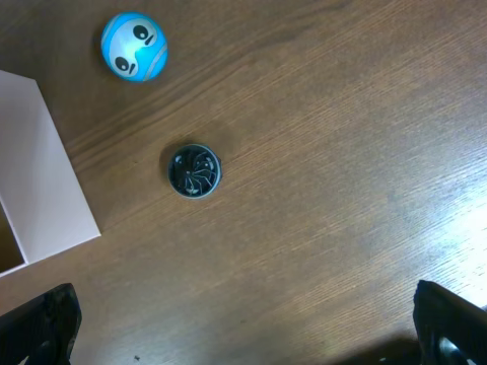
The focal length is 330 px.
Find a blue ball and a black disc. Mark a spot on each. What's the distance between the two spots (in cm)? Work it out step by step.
Blue ball: at (133, 46), depth: about 28.3 cm
Black disc: at (194, 169), depth: about 31.7 cm
Offset across the image: about 11.6 cm
Depth offset = 31.7 - 28.3 = 3.4 cm
Total distance = sqrt(offset across the image^2 + depth offset^2) = sqrt(11.6^2 + 3.4^2) = 12.1 cm
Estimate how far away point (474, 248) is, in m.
0.304
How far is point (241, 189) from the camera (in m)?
0.336
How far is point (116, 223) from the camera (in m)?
0.363
